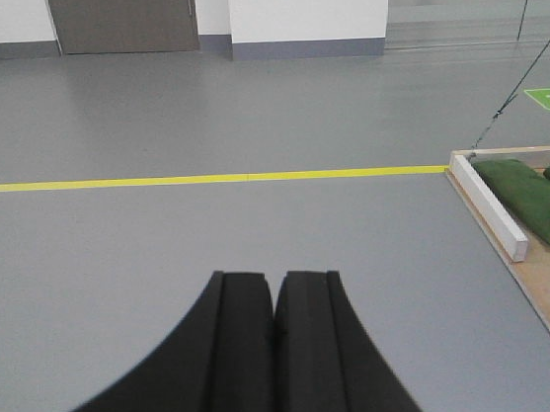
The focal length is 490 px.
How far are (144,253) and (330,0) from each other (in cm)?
204.5

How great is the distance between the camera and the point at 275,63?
2956 millimetres

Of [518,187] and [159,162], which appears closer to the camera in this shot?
[518,187]

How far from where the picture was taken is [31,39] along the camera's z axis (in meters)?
3.194

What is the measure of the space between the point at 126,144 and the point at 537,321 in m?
1.683

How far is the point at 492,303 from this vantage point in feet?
4.227

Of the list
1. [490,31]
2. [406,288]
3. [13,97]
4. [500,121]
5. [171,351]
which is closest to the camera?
[171,351]

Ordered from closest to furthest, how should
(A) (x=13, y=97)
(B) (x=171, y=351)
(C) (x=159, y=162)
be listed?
(B) (x=171, y=351) < (C) (x=159, y=162) < (A) (x=13, y=97)

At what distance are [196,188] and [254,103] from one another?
0.810m

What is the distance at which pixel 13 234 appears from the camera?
1.629 meters

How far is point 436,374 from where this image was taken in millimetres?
1123

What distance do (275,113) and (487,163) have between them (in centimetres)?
103.1

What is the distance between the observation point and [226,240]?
155.1cm

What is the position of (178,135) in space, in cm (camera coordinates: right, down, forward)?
(-43.8, -31.8, 219.4)

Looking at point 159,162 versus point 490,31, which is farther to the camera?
point 490,31

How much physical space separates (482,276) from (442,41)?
2205mm

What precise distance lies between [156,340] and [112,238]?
47.6 cm

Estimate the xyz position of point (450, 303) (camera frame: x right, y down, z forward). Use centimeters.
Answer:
(46.0, 25.5, 129.5)

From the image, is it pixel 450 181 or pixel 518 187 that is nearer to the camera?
pixel 518 187

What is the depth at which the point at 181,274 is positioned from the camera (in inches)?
56.36

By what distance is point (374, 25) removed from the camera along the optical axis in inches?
115.28

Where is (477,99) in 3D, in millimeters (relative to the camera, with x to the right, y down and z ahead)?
(998, -527, 2386)

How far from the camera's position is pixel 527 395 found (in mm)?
1071
